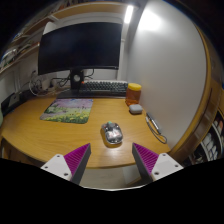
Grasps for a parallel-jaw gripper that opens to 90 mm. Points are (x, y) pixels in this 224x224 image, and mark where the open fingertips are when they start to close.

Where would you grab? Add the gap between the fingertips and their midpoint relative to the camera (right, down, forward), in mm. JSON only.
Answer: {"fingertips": [[127, 107], [133, 115]], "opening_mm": 65, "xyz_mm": [89, -2, 425]}

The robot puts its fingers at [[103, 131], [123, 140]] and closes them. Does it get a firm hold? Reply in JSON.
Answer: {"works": false, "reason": "finger_hits_object"}

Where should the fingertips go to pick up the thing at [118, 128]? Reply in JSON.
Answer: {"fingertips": [[100, 135], [122, 131]]}

